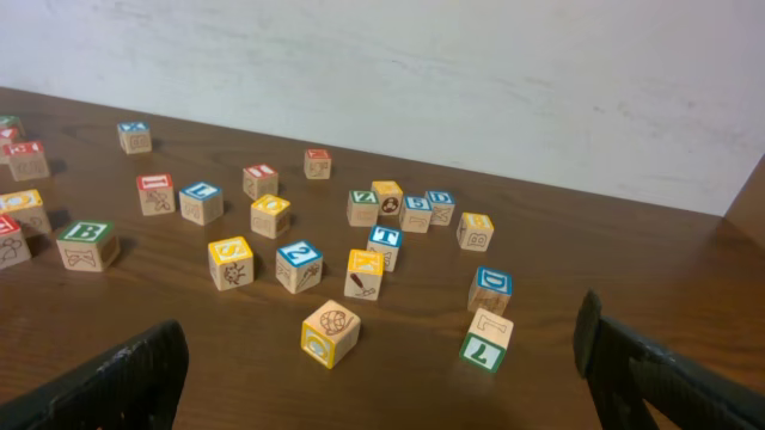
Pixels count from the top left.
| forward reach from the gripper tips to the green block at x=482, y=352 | 15.2 cm |
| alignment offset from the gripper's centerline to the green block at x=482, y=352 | Right by 7.7 cm, down by 14.7 cm |
